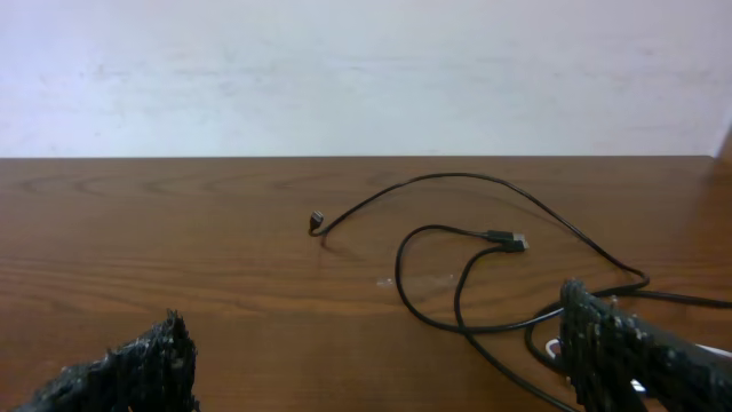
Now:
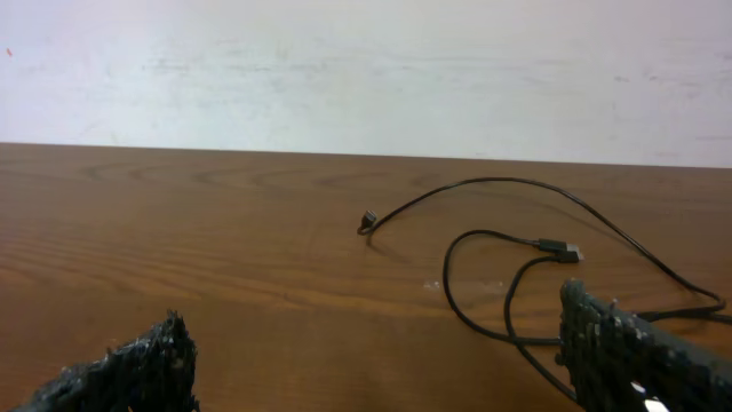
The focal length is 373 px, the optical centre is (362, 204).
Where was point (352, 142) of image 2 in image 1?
[306, 144]
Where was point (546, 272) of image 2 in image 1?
[493, 262]
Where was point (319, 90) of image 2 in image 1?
[269, 93]
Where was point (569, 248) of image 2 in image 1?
[515, 238]
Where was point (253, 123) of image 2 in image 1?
[203, 128]
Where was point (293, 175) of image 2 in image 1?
[246, 180]
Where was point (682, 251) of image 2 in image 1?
[615, 234]
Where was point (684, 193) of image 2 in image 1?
[618, 181]
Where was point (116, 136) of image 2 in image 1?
[55, 147]
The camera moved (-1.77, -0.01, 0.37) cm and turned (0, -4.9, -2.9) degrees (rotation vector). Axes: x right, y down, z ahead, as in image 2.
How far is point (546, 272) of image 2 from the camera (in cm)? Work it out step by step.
In image 1: (493, 262)
Lens distortion: small
Corrected for the turn = (493, 262) rotated by (0, 4.9, 2.9) degrees = (527, 272)
Shift in x = 527 - 546 = -19 px
Pixels from centre = 527 - 362 = 165 px
Depth = (focal length * move right - pixels from centre * move ahead) / shift = (373 * (-1.77) - 165 * 0.37) / (-19) = (-660.21 - 61.05) / (-19) = -721.26 / (-19) = 38.0 cm
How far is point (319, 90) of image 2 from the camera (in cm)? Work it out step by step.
In image 1: (269, 93)
Lens distortion: small
Corrected for the turn = (269, 93) rotated by (0, 4.9, 2.9) degrees = (308, 91)
Shift in x = 308 - 319 = -11 px
Pixels from centre = 308 - 362 = -54 px
Depth = (focal length * move right - pixels from centre * move ahead) / shift = (373 * (-1.77) - (-54) * 0.37) / (-11) = (-660.21 - (-19.98)) / (-11) = -640.23 / (-11) = 58.2 cm
